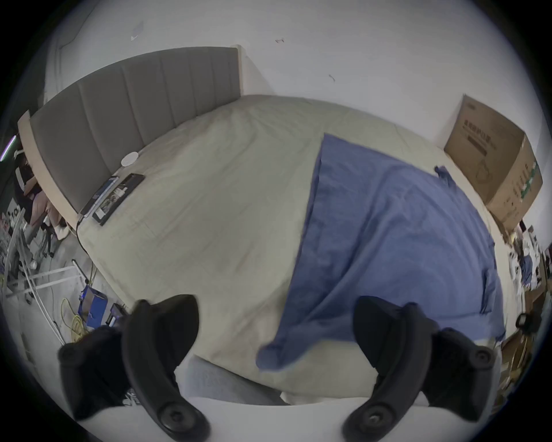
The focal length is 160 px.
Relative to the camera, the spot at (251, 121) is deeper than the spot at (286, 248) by 262 millimeters.
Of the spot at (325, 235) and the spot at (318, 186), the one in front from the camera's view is the spot at (325, 235).
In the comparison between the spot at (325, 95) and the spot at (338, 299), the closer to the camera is the spot at (338, 299).
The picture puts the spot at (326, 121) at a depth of 499 millimeters.
